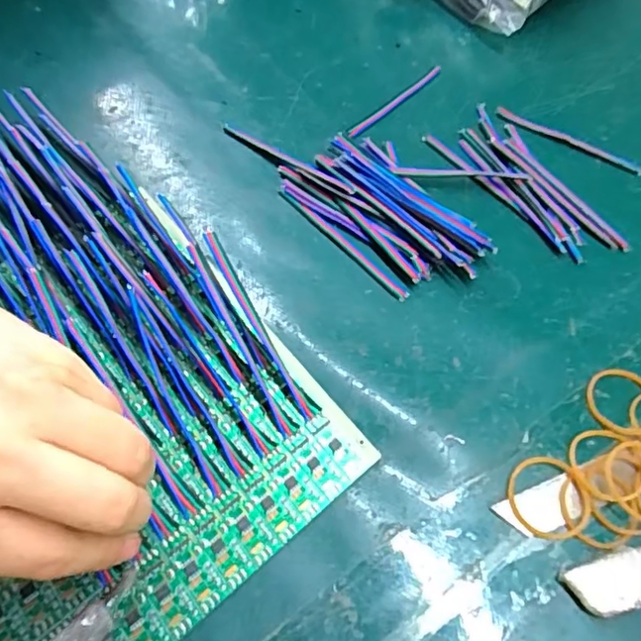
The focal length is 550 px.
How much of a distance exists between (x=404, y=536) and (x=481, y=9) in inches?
14.46

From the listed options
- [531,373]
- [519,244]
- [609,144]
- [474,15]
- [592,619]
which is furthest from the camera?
[474,15]

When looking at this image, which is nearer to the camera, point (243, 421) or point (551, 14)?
point (243, 421)

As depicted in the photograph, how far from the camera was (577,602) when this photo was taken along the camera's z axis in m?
0.21

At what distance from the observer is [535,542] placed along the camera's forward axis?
0.745 feet

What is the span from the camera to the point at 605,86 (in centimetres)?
37.5

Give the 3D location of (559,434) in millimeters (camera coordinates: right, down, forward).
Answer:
(108, 50, 248)

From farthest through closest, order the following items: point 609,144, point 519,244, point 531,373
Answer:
point 609,144
point 519,244
point 531,373

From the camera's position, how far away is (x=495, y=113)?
35.3 cm

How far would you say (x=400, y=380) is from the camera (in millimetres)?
259

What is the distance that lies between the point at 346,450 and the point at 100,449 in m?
0.10

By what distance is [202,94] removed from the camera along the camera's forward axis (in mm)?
353

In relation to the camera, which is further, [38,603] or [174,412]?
[174,412]

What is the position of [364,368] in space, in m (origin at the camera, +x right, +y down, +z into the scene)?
(0.021, 0.021, 0.262)

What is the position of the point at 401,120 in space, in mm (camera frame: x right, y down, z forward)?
(54, -132, 352)

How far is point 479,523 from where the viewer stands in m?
0.23

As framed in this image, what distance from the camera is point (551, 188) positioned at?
320mm

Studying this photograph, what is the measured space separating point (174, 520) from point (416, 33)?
0.38 m

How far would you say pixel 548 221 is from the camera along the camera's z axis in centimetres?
30.6

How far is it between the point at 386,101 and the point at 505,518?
0.26 metres

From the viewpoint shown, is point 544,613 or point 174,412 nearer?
point 544,613

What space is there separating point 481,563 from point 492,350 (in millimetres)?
96

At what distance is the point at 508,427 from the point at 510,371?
1.12 inches
